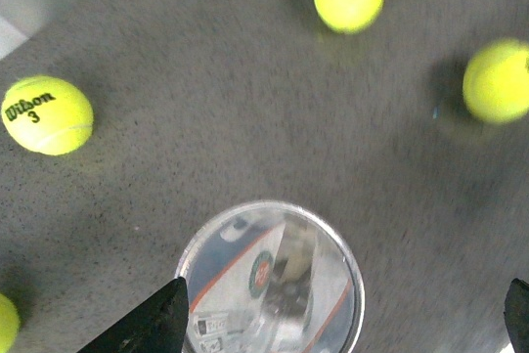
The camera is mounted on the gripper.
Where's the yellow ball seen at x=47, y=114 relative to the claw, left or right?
From what I can see, left.
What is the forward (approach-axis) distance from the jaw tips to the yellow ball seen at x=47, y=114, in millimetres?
Roughly 245 millimetres ahead of the tips.
